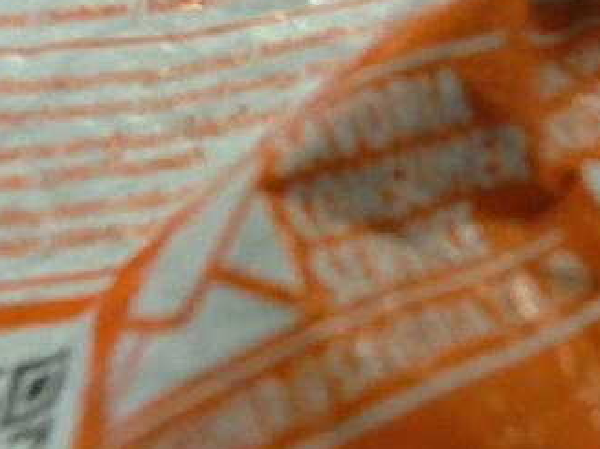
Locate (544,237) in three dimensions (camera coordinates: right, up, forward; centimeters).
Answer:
(2.0, -0.1, 5.7)

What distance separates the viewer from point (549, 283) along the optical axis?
0.181ft

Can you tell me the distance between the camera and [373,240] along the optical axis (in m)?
0.059

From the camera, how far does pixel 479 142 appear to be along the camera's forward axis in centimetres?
5.9

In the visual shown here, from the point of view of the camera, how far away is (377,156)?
0.061 m

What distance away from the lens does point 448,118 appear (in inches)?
2.33

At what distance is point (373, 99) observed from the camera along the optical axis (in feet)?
0.199

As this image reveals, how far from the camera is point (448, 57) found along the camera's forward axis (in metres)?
0.059

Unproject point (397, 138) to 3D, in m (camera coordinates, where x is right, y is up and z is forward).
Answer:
(0.008, 0.007, 0.060)

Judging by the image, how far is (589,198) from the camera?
56mm

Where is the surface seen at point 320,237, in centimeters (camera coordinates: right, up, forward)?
(0.2, -0.1, 6.0)

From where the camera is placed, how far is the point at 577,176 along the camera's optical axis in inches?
2.23
